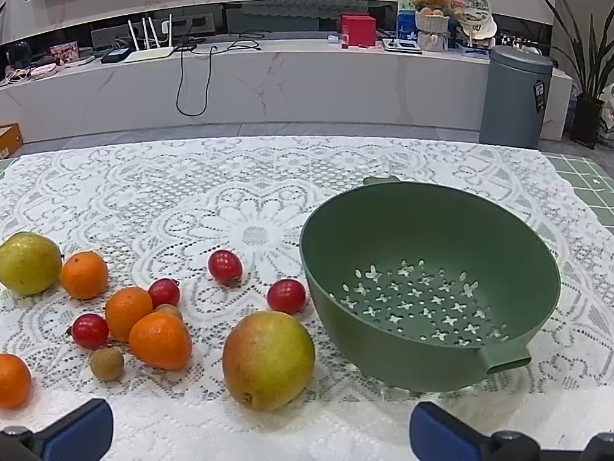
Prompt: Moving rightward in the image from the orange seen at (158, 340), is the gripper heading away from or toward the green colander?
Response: Toward

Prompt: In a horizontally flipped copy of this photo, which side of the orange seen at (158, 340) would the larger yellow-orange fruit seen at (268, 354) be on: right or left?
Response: Left

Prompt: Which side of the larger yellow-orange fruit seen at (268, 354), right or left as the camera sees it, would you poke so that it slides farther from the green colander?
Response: Right

